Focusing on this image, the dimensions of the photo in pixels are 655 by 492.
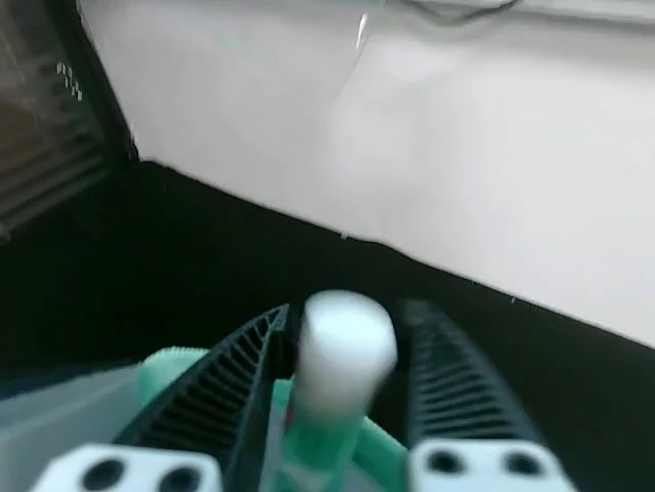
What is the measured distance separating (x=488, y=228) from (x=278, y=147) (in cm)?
22.1

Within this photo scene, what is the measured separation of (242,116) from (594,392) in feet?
1.304

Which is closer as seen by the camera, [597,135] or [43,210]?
[597,135]

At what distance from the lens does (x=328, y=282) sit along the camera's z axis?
457 millimetres

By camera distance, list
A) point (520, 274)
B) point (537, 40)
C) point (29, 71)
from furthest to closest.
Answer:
point (29, 71)
point (520, 274)
point (537, 40)

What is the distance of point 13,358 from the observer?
0.427m

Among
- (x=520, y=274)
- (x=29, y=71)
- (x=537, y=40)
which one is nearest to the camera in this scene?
(x=537, y=40)

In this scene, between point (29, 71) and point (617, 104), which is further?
point (29, 71)

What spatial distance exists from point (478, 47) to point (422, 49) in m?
0.038

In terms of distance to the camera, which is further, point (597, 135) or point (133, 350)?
point (133, 350)

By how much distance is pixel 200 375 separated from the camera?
3.94 inches

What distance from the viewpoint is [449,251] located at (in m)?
0.429

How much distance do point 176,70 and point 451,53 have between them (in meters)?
0.313

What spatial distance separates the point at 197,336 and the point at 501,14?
350 mm

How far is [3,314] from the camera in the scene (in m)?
0.471

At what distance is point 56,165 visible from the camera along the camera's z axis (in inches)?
24.72

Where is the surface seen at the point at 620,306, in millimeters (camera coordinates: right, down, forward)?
(222, 48, 365)

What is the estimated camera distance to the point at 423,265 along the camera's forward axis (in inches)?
18.04

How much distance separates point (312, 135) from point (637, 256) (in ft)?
0.916

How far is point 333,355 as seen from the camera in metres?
0.111

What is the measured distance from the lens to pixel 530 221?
358 mm

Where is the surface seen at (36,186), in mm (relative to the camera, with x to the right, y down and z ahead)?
(-398, -79, 609)

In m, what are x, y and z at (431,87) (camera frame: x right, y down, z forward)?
(0.065, -0.112, 0.326)
